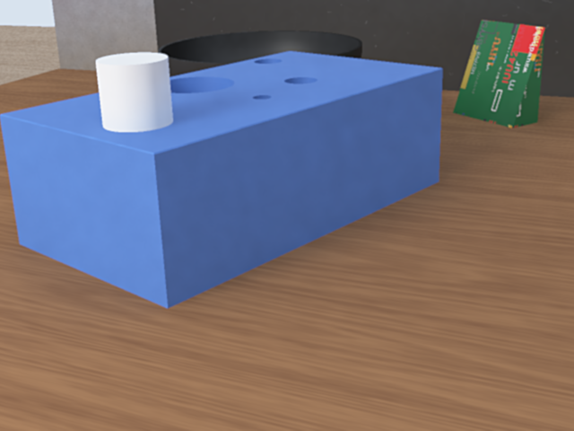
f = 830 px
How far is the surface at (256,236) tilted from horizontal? 90°
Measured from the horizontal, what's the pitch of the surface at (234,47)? 80°
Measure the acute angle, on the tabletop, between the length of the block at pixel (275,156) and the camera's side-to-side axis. 48°
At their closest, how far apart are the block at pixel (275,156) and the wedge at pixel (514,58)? 12.6 cm
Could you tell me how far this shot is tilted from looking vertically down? 70°
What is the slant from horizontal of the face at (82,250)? 90°
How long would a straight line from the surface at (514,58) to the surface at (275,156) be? 27.9 cm
